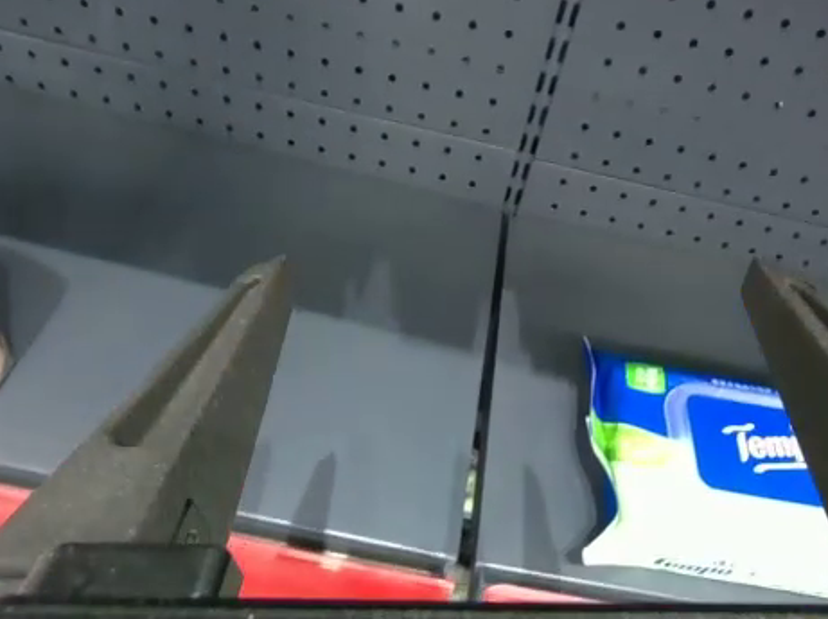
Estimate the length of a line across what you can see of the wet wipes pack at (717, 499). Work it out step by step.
Real span ≈ 10.7 cm
Edge pixels: (707, 576), (735, 380)
Span in the image = √((735 − 707)² + (576 − 380)²) = 198 px
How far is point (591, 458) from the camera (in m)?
0.338
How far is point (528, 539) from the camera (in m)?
0.295
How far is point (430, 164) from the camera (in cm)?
47.6
